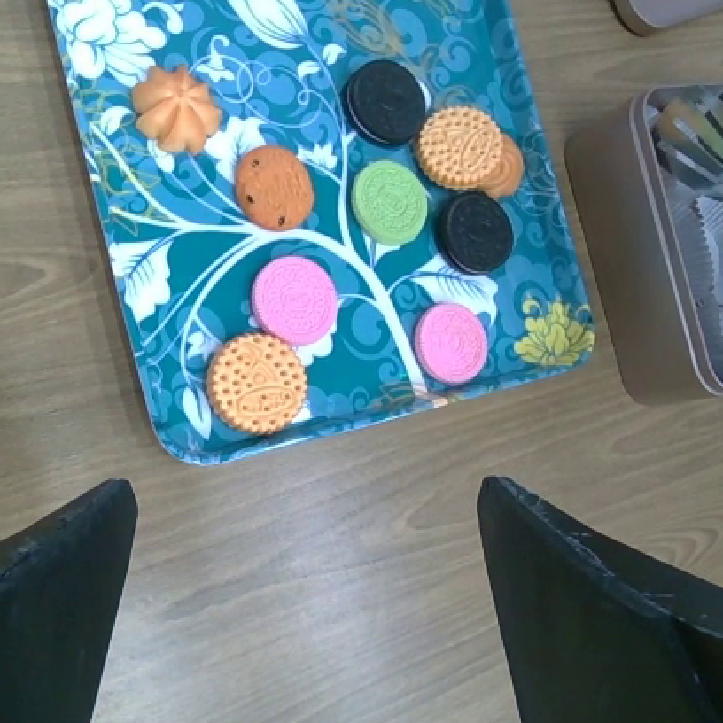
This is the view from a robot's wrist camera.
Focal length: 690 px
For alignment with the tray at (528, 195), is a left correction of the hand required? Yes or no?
No
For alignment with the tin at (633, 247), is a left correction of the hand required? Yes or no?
No
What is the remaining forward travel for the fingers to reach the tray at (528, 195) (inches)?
11.3 in
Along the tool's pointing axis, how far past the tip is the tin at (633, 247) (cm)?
25.3 cm
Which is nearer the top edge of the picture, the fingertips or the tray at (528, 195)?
The tray at (528, 195)
